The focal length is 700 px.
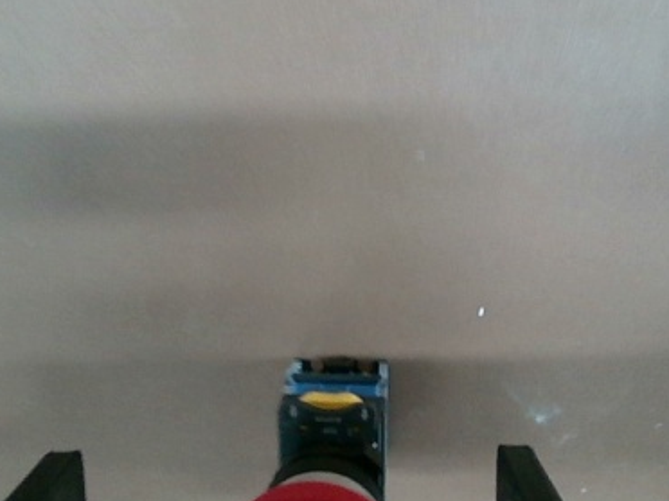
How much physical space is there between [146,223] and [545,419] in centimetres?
13.6

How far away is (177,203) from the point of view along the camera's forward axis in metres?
0.210

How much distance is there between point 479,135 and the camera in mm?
197

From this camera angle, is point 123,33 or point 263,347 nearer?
point 123,33

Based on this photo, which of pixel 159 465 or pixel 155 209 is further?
pixel 159 465

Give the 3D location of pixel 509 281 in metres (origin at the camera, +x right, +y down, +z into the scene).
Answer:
(0.052, 0.009, 0.208)

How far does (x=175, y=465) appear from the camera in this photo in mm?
233

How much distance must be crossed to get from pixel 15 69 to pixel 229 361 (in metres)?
0.110

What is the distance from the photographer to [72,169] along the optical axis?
210mm

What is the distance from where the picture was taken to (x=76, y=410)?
230 mm

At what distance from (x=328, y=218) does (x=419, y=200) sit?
1.08 inches

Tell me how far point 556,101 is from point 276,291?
0.099 metres

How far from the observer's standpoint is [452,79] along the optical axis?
194 millimetres

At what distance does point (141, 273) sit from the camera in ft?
0.710

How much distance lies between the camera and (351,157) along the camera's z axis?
202 millimetres

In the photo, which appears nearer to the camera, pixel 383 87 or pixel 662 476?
pixel 383 87

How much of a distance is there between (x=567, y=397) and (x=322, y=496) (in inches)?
3.96

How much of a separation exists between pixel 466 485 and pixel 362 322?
64 mm

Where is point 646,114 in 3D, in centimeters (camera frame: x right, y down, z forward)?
(8.8, -3.8, 19.2)

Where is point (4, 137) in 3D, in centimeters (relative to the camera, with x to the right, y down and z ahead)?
(-10.0, -3.4, 20.9)

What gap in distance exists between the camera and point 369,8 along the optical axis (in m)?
0.191
